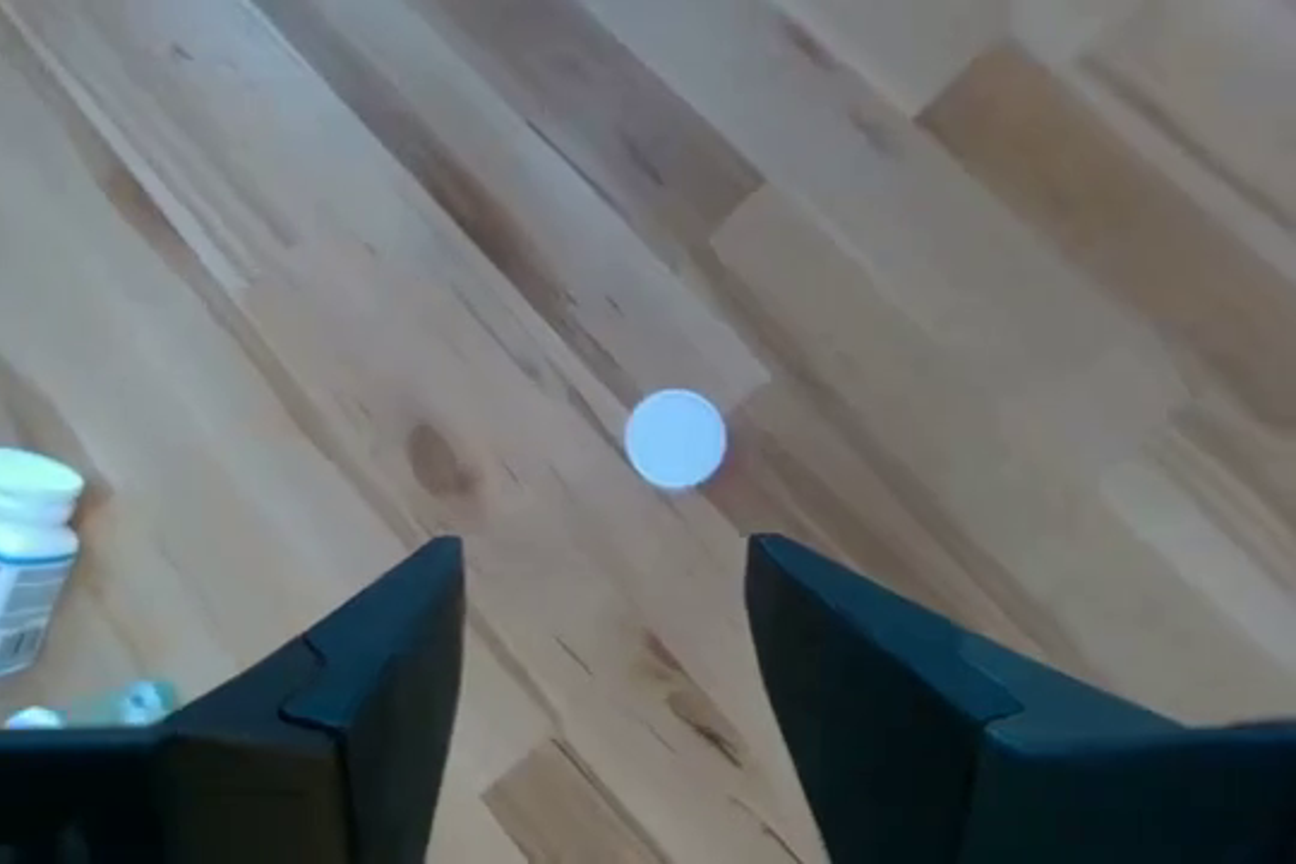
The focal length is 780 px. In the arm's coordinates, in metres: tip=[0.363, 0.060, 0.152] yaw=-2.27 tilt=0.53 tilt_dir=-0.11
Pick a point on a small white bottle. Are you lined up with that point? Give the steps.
Small white bottle: pixel (675, 442)
Spot straight below the gripper: (724, 524)
Gap right in the picture ≈ -0.007 m
Gap up in the picture ≈ 0.024 m
Picture right, in the arm's axes = (cos(yaw), sin(yaw)) = (cos(-2.27), sin(-2.27)) = (-0.644, -0.765)
Picture up, in the arm's axes = (-sin(yaw), cos(yaw)) = (0.765, -0.644)
Move = gap right × picture right + gap up × picture up = -0.007 × (-0.644, -0.765) + 0.024 × (0.765, -0.644) = (0.023, -0.010) m
Goal = tip + move = (0.363, 0.060) + (0.023, -0.010) = (0.386, 0.050) m
Distance to move = √(0.023² + (-0.010)²) = 0.025 m
Lined up (within 0.02 m)? 0.025 ≥ 0.02, so no
